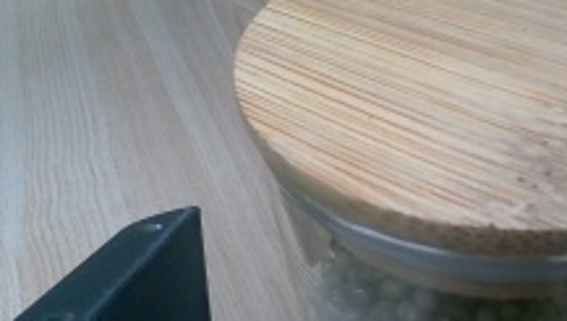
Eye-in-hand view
What distance is pixel (x=82, y=285) from the camera at?
A: 140 mm
B: 41 mm
C: 260 mm
D: 75 mm
D
Any idea how far pixel (x=231, y=105) is from the green-bean jar near (x=502, y=210)?
A: 220 mm
B: 114 mm
C: 31 mm
D: 59 mm
A
Which has more distance from the camera: pixel (x=212, y=257) or the green-bean jar near (x=502, y=210)?
A: the green-bean jar near (x=502, y=210)
B: pixel (x=212, y=257)
B
What is the Euclidean distance between pixel (x=252, y=257) and pixel (x=131, y=113)?
A: 115 mm
B: 242 mm
A
What's the camera's distance to pixel (x=35, y=126)?
A: 294 mm
B: 191 mm
C: 124 mm
D: 453 mm
A
